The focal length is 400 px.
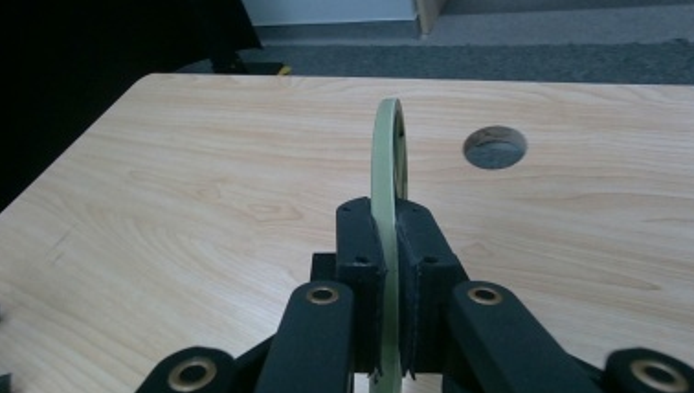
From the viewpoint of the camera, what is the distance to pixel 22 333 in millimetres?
353

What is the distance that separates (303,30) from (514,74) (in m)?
0.917

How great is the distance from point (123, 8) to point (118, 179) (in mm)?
1085

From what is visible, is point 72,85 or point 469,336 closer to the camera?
point 469,336

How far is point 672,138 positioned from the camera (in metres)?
0.284

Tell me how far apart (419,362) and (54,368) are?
0.363 m

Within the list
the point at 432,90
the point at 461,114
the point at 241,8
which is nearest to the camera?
the point at 461,114

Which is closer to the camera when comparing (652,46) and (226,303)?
(226,303)

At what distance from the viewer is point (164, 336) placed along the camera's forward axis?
1.002 feet

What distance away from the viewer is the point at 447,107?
0.373 meters

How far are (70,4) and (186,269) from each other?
1167mm

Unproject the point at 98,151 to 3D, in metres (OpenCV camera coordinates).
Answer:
(-0.323, -0.058, 0.515)

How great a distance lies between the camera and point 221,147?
1.442 feet

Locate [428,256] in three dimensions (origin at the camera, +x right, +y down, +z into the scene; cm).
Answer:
(1.6, 1.2, 8.0)

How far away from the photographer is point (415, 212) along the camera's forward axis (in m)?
0.107

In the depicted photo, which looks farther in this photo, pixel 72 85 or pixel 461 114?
pixel 72 85

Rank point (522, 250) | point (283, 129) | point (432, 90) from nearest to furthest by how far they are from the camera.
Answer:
1. point (522, 250)
2. point (432, 90)
3. point (283, 129)

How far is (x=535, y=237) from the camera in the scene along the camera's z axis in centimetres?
26.8

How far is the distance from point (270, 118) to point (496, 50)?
1.123 meters

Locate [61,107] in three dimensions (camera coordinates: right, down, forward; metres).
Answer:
(-0.778, -0.243, 1.081)

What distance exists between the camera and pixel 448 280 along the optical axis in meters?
0.077

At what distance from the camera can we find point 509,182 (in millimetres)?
301

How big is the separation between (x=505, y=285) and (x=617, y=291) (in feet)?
0.200
